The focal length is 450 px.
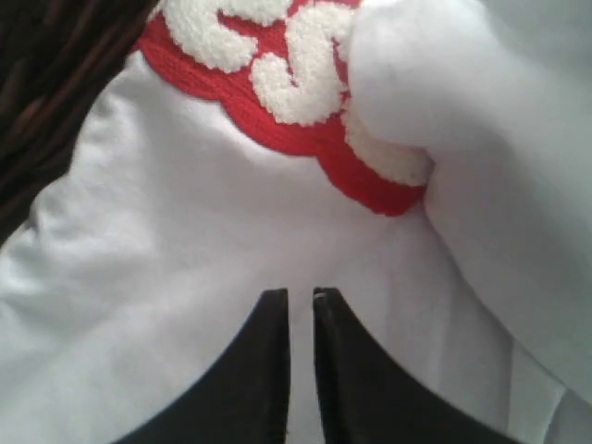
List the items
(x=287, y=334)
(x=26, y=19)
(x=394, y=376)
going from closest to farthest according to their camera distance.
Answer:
(x=394, y=376) < (x=287, y=334) < (x=26, y=19)

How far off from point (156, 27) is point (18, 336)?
0.374 feet

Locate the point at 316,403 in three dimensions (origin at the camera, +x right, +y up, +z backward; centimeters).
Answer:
(0.8, -6.9, -15.7)

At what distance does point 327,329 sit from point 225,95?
105mm

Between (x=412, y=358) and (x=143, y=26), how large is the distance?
0.161 metres

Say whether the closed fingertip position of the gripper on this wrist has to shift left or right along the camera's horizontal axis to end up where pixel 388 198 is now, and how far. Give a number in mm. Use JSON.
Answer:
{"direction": "right", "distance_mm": 34}

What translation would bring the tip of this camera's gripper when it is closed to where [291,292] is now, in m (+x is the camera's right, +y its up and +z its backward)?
(-0.003, -0.002, -0.049)

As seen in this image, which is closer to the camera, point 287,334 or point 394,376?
point 394,376

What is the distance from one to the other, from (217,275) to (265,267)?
0.69 inches

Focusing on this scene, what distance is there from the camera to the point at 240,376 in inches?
3.03

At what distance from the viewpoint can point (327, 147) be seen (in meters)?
0.172

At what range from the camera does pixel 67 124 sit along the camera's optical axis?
0.582 ft

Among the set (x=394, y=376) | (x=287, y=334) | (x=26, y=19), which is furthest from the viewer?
(x=26, y=19)

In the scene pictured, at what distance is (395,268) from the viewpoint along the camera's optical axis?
0.172 metres

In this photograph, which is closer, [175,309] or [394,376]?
[394,376]

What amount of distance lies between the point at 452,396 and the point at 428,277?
4.1cm

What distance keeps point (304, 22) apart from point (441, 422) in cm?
14.7

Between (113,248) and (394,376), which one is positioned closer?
(394,376)

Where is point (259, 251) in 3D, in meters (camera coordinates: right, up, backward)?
(-0.013, -0.019, -0.171)

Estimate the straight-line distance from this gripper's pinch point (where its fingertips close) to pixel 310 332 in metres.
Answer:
0.048

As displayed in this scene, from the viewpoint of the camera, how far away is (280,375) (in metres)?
0.094

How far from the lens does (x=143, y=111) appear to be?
0.170 meters

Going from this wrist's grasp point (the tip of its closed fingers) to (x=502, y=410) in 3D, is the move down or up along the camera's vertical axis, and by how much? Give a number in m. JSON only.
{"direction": "down", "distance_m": 0.038}

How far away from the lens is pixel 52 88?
163mm

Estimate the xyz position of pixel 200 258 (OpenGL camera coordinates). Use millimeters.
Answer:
(-35, -21, -170)

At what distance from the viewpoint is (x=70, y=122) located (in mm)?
178

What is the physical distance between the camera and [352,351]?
0.084 m
